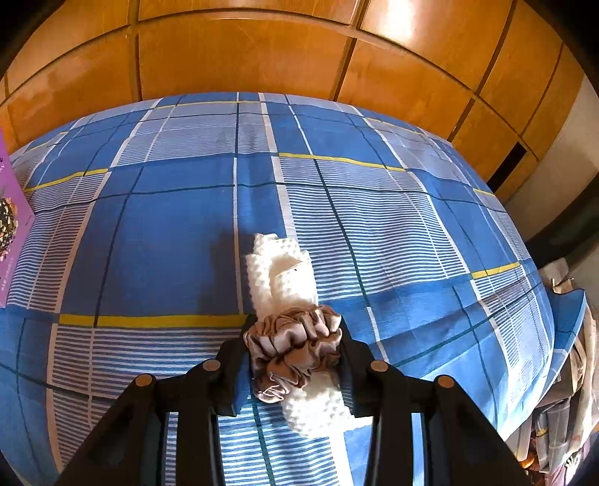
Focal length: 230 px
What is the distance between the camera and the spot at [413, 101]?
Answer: 0.381 m
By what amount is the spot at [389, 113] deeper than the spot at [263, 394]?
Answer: 0.326 m
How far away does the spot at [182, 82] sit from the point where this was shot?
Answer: 0.282 m
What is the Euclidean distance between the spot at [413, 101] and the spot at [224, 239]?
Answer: 0.531 m
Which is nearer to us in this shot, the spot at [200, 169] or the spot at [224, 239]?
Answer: The spot at [224, 239]
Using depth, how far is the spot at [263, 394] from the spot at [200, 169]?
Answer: 0.184 m
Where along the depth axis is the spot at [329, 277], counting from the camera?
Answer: 0.147 m
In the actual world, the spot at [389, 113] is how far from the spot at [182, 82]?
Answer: 0.437 m
